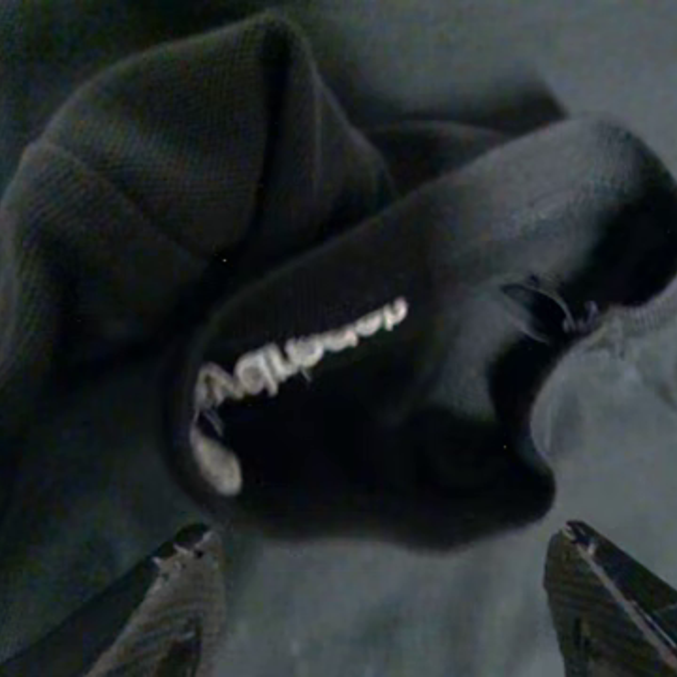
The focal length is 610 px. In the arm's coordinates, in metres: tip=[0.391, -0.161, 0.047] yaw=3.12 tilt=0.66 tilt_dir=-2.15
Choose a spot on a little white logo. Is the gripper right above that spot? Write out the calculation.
Little white logo: pixel (267, 365)
Going straight down, the gripper lands at: (305, 504)
Error right in the image ~ -0.011 m
Error up in the image ~ 0.031 m
Image right, in the arm's axes = (cos(yaw), sin(yaw)) = (cos(3.12), sin(3.12)) = (-1.000, 0.022)
Image up, in the arm's axes = (-sin(yaw), cos(yaw)) = (-0.022, -1.000)
Move = error right * image right + error up * image up = -0.011 * (-1.000, 0.022) + 0.031 * (-0.022, -1.000) = (0.010, -0.031) m
Goal = tip + move = (0.391, -0.161) + (0.010, -0.031) = (0.401, -0.192) m
Distance to move = sqrt(0.010**2 + (-0.031)**2) = 0.033 m
Lined up (within 0.02 m)? 0.033 >= 0.02, so no
